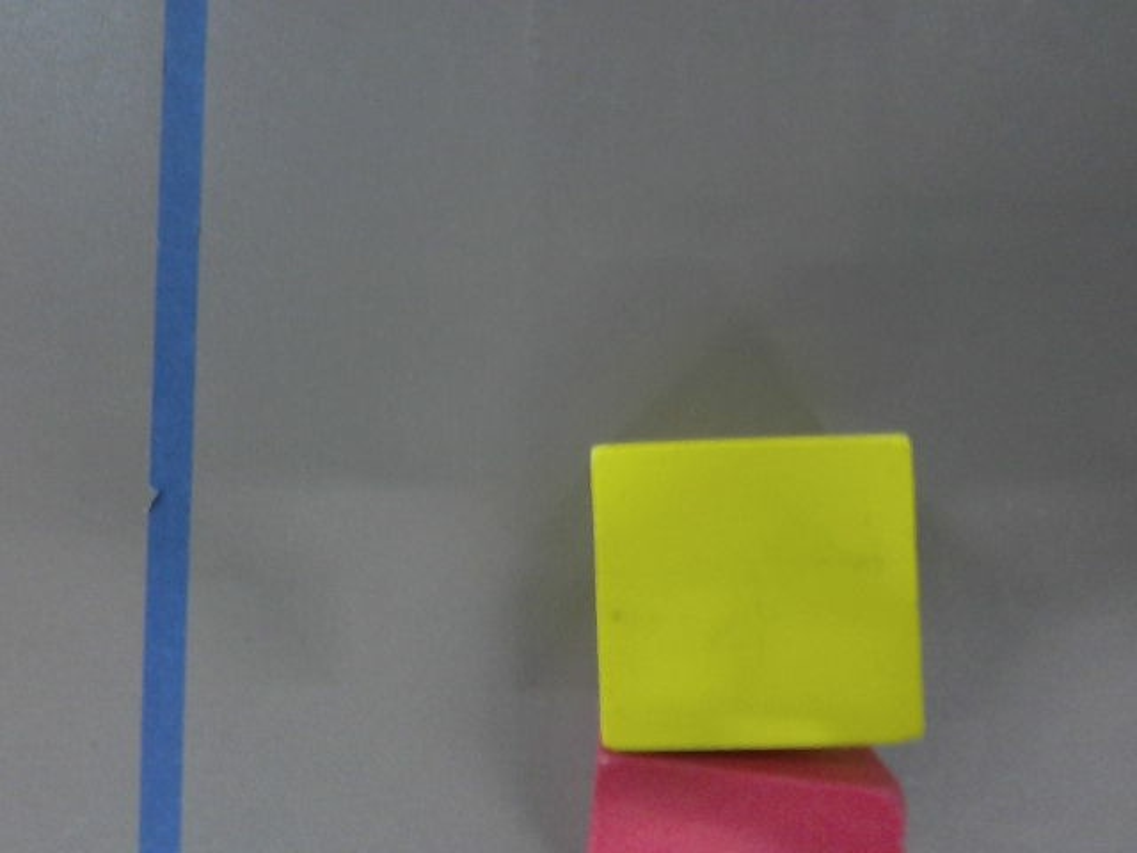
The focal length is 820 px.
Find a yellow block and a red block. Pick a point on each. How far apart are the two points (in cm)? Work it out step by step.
Yellow block: pixel (759, 613), depth ≈ 13.3 cm
Red block: pixel (803, 800), depth ≈ 13.1 cm
Difference across the image ≈ 3.0 cm
Depth difference = 13.3 − 13.1 = 0.2 cm
Total distance = √(difference across the image² + depth difference²) = √(3.0² + 0.2²) = 3.0 cm
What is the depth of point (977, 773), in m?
0.18
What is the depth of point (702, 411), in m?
0.18
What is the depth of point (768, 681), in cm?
13.3
